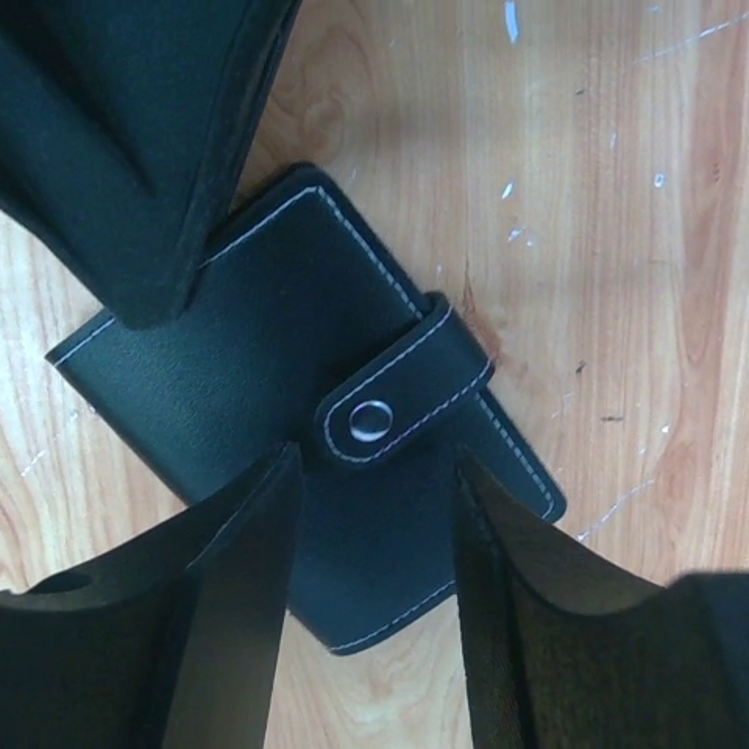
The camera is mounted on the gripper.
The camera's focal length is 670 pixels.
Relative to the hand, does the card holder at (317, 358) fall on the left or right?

left

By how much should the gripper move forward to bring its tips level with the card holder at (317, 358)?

roughly 0.016 metres

